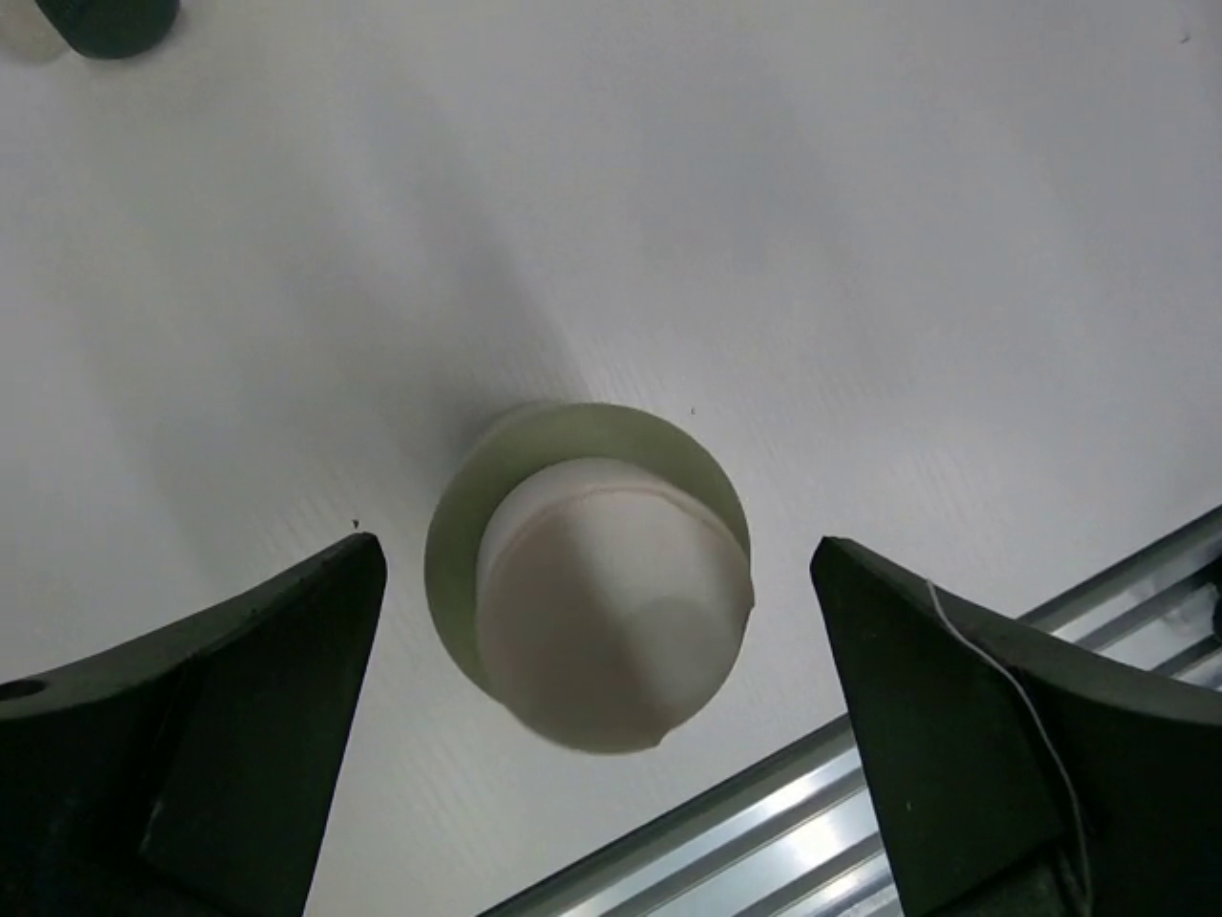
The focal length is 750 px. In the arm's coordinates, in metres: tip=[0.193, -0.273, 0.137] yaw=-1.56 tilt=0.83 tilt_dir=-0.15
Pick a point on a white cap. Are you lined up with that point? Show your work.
White cap: pixel (590, 602)
Where the gripper would land if lowered straight down: (604, 562)
Offset right in the picture: about -0.007 m
Offset up in the picture: about -0.001 m
Picture right, in the arm's axes = (cos(yaw), sin(yaw)) = (cos(-1.56), sin(-1.56)) = (0.011, -1.000)
Picture up, in the arm's axes = (-sin(yaw), cos(yaw)) = (1.000, 0.011)
Move = offset right * picture right + offset up * picture up = -0.007 * (0.011, -1.000) + (-0.001) * (1.000, 0.011) = (-0.001, 0.007) m
New position = tip + move = (0.193, -0.273) + (-0.001, 0.007) = (0.192, -0.266) m
Length of the move = sqrt((-0.001)^2 + 0.007^2) = 0.007 m
Lined up (within 0.02 m)? 0.007 < 0.02, so yes
